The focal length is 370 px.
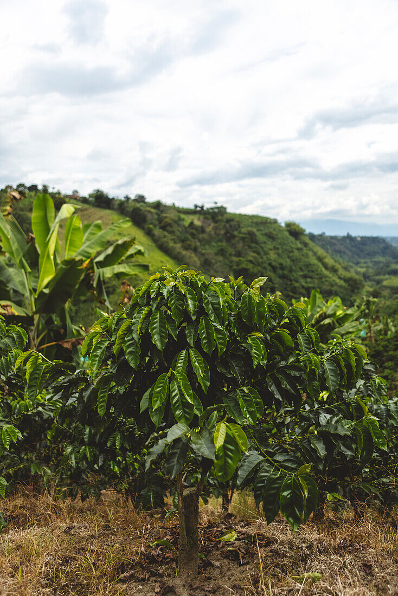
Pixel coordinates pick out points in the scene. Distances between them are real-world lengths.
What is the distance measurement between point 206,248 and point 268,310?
4349 cm

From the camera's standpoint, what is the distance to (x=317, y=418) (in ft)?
7.52

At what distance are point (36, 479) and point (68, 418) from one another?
3.66ft

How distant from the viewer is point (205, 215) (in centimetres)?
5919

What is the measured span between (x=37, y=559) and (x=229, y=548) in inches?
47.7

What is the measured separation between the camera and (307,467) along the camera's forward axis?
1633 mm

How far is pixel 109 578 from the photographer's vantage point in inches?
87.2

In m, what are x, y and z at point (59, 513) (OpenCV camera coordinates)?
(-1.13, 1.75, 3.01)

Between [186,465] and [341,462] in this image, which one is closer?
[186,465]

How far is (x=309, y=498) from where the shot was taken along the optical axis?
1621 mm

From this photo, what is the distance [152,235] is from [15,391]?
119 ft

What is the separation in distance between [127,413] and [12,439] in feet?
3.32

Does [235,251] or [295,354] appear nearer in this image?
[295,354]

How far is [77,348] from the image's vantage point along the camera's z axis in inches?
327

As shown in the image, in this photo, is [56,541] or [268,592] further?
[56,541]

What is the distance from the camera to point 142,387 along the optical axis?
2.18 metres

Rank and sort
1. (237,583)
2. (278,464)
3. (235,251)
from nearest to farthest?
(278,464) → (237,583) → (235,251)

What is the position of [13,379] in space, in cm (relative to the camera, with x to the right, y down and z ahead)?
(-167, 73, 335)

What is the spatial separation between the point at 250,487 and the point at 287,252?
5316cm

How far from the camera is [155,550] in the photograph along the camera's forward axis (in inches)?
97.0

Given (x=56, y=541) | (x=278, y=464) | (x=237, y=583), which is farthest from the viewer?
(x=56, y=541)

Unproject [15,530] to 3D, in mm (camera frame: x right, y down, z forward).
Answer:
(-1360, 1722, 2750)

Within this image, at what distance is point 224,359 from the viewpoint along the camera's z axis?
211cm
